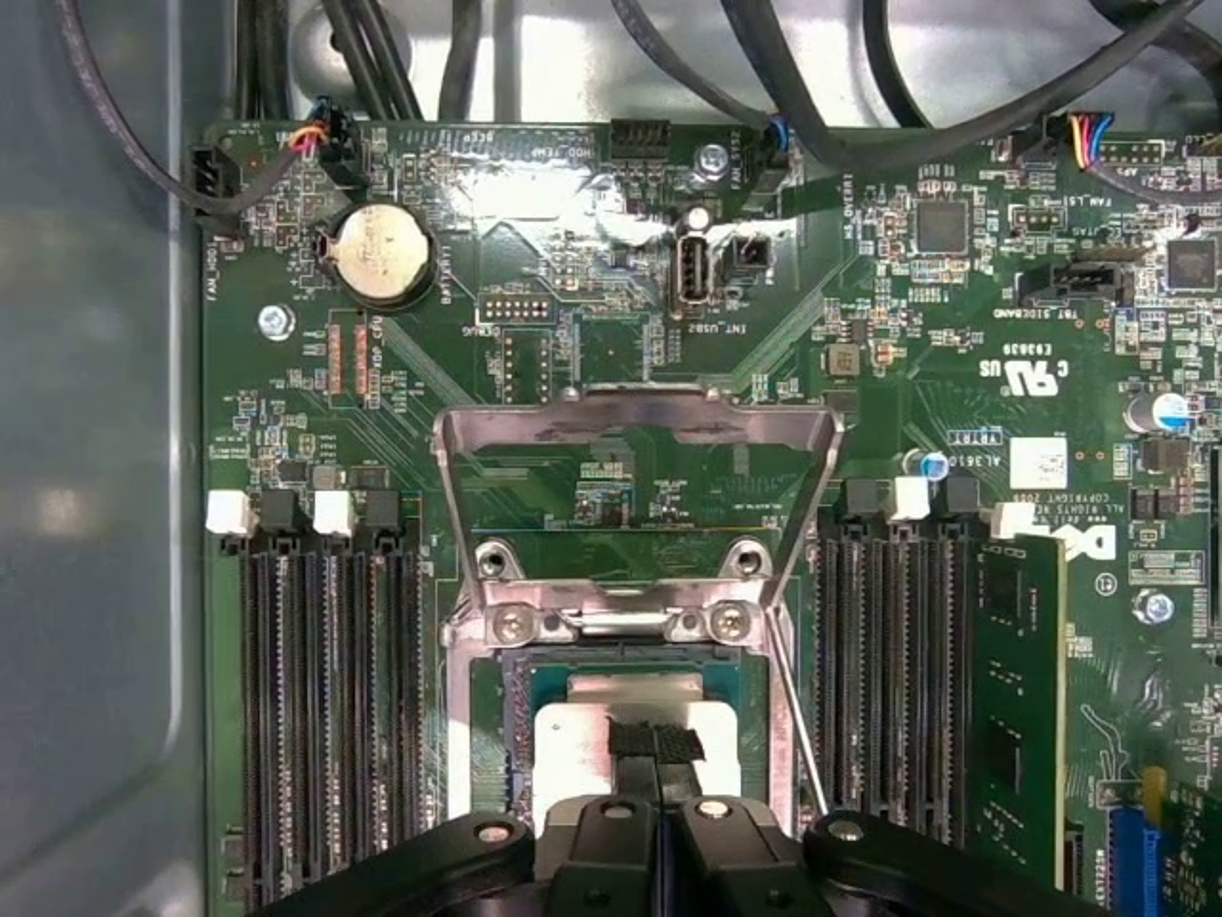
<question>Find the true width of the chip at x=940, y=218.</question>
<answer>1.1 centimetres.</answer>
